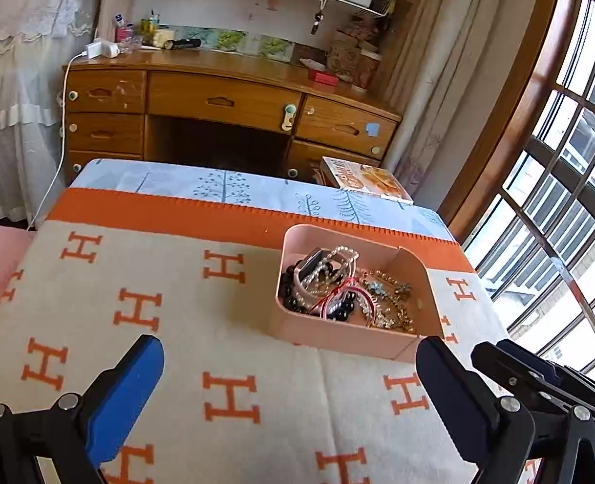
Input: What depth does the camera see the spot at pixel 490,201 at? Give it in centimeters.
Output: 80.1 centimeters
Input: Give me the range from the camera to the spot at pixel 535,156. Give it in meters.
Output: 0.648 meters
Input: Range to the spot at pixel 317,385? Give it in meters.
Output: 0.249 meters
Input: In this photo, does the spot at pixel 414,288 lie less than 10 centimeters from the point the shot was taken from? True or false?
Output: False
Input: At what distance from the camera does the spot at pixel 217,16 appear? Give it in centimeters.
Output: 103.8 centimeters
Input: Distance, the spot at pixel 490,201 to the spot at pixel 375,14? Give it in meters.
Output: 0.791 meters
